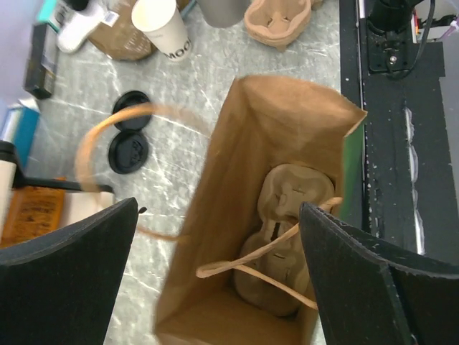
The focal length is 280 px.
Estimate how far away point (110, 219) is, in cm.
11.7
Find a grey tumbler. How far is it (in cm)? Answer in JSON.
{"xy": [222, 14], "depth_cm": 56.0}
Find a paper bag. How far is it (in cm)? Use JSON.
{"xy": [115, 37], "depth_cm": 63.4}
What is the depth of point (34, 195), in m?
0.522
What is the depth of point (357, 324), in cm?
8.3
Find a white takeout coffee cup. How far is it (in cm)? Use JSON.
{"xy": [156, 18], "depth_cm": 50.2}
